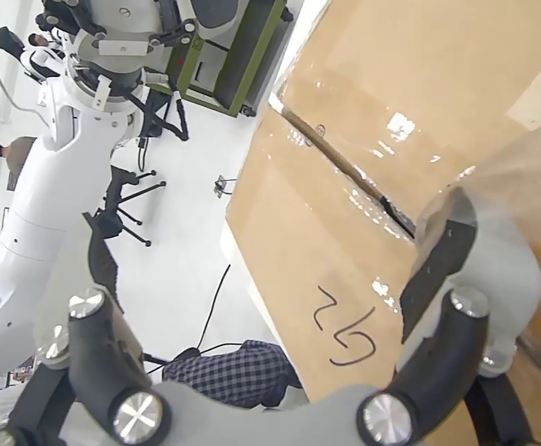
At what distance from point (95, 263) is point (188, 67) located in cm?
172.5

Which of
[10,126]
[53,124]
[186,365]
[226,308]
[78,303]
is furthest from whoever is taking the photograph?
[10,126]

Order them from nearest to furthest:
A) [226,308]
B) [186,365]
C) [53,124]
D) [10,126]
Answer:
[53,124], [186,365], [226,308], [10,126]

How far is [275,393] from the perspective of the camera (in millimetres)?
863

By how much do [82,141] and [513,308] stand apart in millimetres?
382

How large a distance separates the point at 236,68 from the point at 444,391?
1.857m

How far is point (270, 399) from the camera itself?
2.830 ft

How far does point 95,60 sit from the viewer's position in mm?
271

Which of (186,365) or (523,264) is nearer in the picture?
(523,264)

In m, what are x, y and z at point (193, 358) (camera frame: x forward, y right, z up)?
(0.975, -0.230, -0.387)

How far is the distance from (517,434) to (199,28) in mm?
305

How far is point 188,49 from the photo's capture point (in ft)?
5.082

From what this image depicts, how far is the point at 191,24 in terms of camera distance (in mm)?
260

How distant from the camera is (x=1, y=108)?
5227 millimetres

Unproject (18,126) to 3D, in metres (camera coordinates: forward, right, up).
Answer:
(5.405, -4.332, 1.635)

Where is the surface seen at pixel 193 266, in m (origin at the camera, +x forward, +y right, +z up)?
(2.296, -0.553, -0.300)

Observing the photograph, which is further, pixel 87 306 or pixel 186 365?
pixel 186 365

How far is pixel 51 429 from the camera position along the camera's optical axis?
0.070 metres

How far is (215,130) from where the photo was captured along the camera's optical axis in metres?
2.303

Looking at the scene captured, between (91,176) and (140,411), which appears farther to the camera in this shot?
(91,176)

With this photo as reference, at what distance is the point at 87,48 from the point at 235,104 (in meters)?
1.571

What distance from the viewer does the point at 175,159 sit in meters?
2.838

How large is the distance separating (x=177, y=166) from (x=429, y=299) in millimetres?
2859
